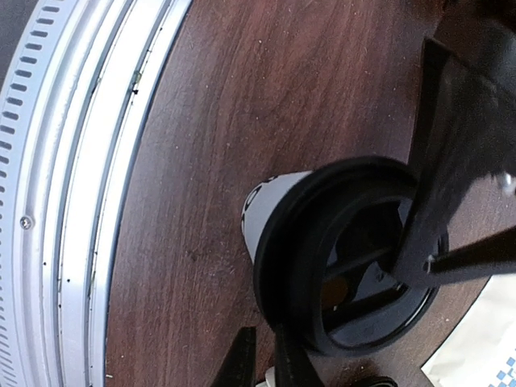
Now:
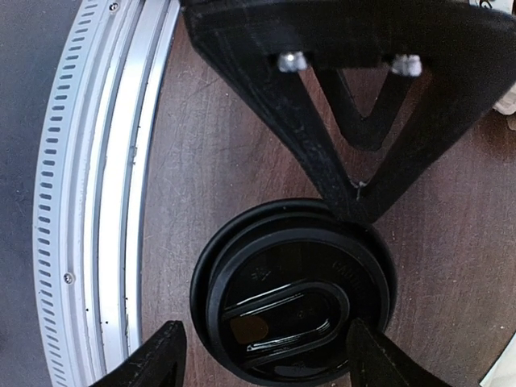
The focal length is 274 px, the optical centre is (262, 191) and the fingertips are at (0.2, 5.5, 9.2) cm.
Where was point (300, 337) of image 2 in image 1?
[376, 297]
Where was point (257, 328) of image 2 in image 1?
[339, 290]
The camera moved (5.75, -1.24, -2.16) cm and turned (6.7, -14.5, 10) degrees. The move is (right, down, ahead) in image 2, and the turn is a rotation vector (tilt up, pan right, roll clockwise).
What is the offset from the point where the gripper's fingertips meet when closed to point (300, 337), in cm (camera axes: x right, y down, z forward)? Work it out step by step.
Match in image 1: (376, 297)
Lens distortion: too large to triangulate
Depth ≈ 9.4 cm
Right of the camera ≈ 1.5 cm
Down from the camera ≈ 5.6 cm
From the fingertips = (right, down, depth) − fingertips = (1.5, 5.6, 9.4) − (0.2, 5.5, 9.2) = (1.3, 0.1, 0.2) cm
Between the fingers? yes
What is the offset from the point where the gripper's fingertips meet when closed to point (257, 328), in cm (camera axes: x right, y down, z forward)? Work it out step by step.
Match in image 1: (339, 290)
Lens distortion: large, but it has little effect on this depth
Corrected for the turn = (339, 290) rotated by (-6.7, 14.5, -10) degrees = (451, 319)
Disparity in x = 451 − 257 = 194 px
Pixels from centre = 451 − 262 = 189 px
Depth = (focal length × move right − pixels from centre × move ahead) ÷ disparity = (274 × 5.75 − 189 × (-2.16)) ÷ 194 = (1575.5 − (-408.24)) ÷ 194 = 1983.74 ÷ 194 = 10.2 cm
Right of the camera ≈ -0.2 cm
Down from the camera ≈ 5.5 cm
From the fingertips = (right, down, depth) − fingertips = (-0.2, 5.5, 10.2) − (0.2, 5.5, 9.2) = (-0.4, 0.0, 1.0) cm
Between the fingers? maybe
